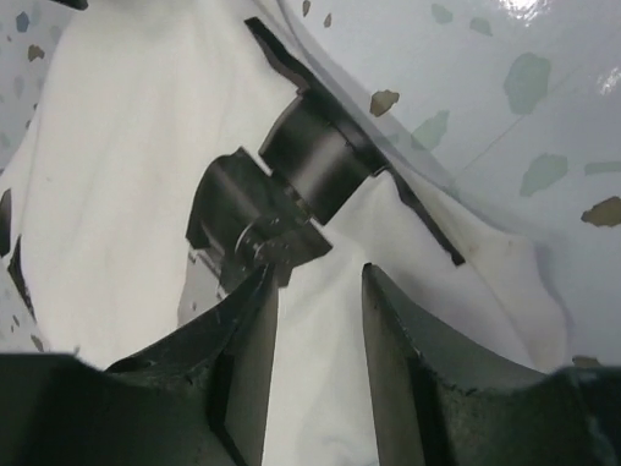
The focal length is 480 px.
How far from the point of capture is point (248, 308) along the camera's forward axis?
10.6 centimetres

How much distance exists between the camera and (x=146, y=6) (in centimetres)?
21.1

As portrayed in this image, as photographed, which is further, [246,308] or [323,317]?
[323,317]

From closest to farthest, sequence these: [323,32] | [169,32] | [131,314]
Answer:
[323,32] < [169,32] < [131,314]

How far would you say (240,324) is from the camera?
9.7 centimetres

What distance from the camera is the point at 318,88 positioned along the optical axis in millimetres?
173

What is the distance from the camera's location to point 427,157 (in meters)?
0.17

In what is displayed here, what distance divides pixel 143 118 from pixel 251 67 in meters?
0.06

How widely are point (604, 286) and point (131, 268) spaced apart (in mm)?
192

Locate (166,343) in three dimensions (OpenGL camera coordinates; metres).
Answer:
(-0.026, -0.020, -0.088)

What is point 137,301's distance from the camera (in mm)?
228

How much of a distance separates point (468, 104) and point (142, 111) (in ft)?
0.46

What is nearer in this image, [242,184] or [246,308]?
[246,308]

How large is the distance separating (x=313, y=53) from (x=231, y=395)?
14.6cm

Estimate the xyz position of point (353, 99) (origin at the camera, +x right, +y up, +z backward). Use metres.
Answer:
(0.017, 0.051, -0.182)

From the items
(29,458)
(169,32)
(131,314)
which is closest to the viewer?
(29,458)

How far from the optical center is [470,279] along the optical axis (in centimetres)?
15.5

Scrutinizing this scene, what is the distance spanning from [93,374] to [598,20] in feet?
0.51

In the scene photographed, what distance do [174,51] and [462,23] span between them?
4.77 inches

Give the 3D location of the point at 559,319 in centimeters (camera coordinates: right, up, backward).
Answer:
(8.1, -2.8, -15.4)

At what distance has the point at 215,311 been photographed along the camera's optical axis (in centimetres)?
10.5

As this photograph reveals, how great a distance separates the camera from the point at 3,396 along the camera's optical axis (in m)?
0.03

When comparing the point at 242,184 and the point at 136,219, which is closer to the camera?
the point at 242,184
